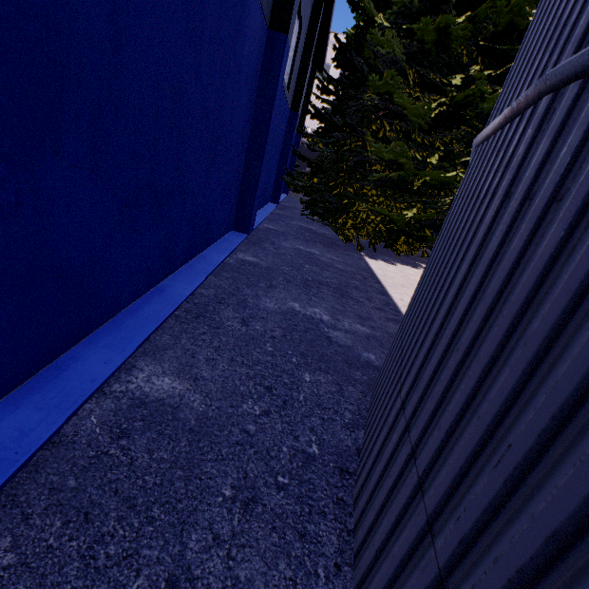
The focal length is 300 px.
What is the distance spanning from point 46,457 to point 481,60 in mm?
16954

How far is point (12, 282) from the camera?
214 centimetres

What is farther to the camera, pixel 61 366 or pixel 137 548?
pixel 61 366

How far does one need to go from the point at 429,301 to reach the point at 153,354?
2769 mm

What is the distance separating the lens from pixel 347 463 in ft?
8.52

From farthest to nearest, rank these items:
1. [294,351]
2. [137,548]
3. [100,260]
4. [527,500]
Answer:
[294,351] > [100,260] > [137,548] > [527,500]

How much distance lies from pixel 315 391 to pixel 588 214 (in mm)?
2863

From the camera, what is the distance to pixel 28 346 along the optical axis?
242 cm

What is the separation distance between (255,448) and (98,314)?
2.20 metres

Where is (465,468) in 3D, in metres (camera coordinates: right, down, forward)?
(0.63, 0.65, 1.12)

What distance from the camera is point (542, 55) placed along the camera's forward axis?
1.66 meters

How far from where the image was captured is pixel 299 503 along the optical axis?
2175 millimetres

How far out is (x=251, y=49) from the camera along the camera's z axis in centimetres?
649

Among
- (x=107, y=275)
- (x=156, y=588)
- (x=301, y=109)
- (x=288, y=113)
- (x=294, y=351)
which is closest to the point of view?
(x=156, y=588)

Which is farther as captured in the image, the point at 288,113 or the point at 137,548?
the point at 288,113

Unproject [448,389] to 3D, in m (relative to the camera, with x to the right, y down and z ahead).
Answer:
(0.72, 0.45, 1.41)

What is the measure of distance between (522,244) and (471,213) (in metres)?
0.84

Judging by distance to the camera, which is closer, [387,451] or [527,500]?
[527,500]

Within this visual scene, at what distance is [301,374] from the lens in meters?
3.59

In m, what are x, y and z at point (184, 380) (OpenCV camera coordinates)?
(-1.09, 0.85, 3.02)

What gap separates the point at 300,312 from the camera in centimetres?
520

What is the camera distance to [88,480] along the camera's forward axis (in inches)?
78.1

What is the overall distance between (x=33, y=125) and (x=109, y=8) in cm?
122
